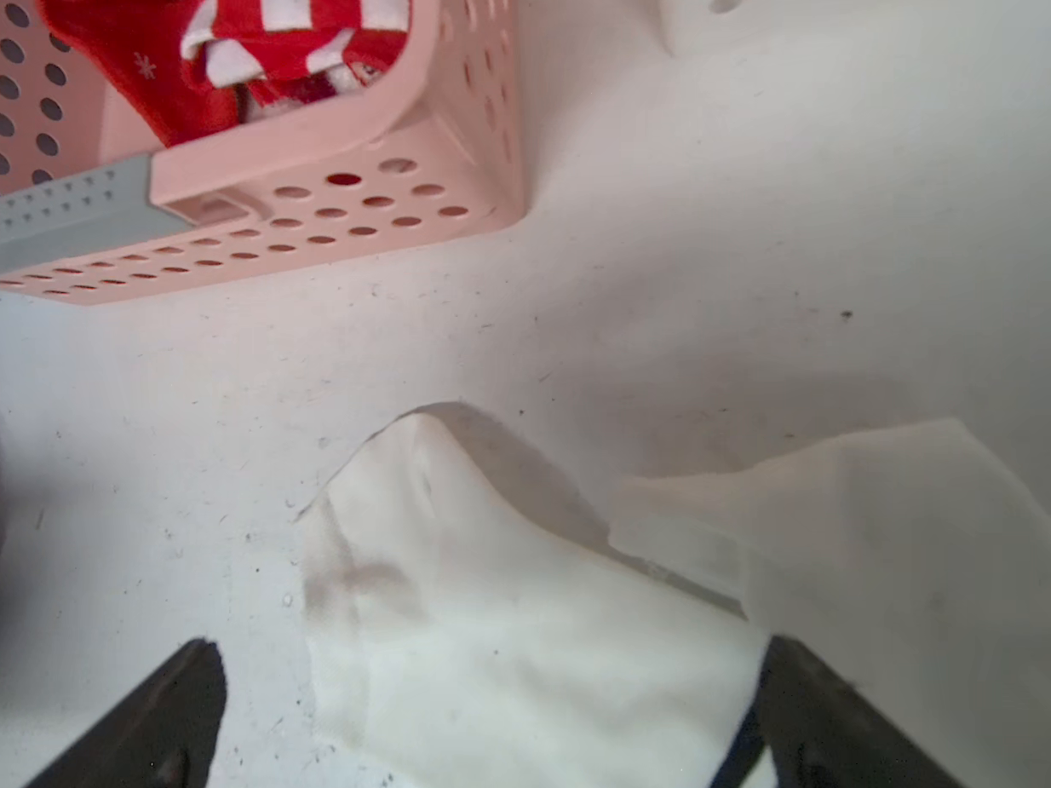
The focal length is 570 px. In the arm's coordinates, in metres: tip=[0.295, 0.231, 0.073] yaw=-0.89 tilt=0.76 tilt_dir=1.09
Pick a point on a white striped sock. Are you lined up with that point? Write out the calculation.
White striped sock: at (508, 660)
Spot straight below the gripper: (576, 596)
Error right in the image ~ -0.019 m
Error up in the image ~ -0.018 m
Image right, in the arm's axes = (cos(yaw), sin(yaw)) = (cos(-0.89), sin(-0.89)) = (0.629, -0.777)
Image up, in the arm's axes = (-sin(yaw), cos(yaw)) = (0.777, 0.629)
Move = error right * image right + error up * image up = -0.019 * (0.629, -0.777) + (-0.018) * (0.777, 0.629) = (-0.026, 0.003) m
Target = tip + move = (0.295, 0.231) + (-0.026, 0.003) = (0.269, 0.234) m
Length of the move = sqrt((-0.026)**2 + 0.003**2) = 0.026 m
Lined up (within 0.02 m)? 0.026 >= 0.02, so no
